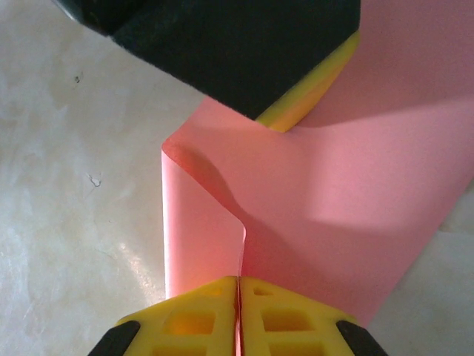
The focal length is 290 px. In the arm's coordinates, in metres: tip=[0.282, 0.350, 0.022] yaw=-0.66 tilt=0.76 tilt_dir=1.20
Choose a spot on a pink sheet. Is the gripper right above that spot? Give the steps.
Pink sheet: at (339, 198)
Spot straight below the gripper: (246, 288)
Offset right in the image: about 0.035 m
Offset up in the image: about 0.031 m
Image right, in the arm's axes = (cos(yaw), sin(yaw)) = (cos(-0.66), sin(-0.66)) = (0.790, -0.613)
Image up, in the arm's axes = (-sin(yaw), cos(yaw)) = (0.613, 0.790)
Move = offset right * image right + offset up * image up = 0.035 * (0.790, -0.613) + 0.031 * (0.613, 0.790) = (0.047, 0.003) m
Goal = tip + move = (0.282, 0.350) + (0.047, 0.003) = (0.329, 0.353) m
Distance to move = sqrt(0.047^2 + 0.003^2) = 0.047 m
Lined up (within 0.02 m)? 0.047 >= 0.02, so no
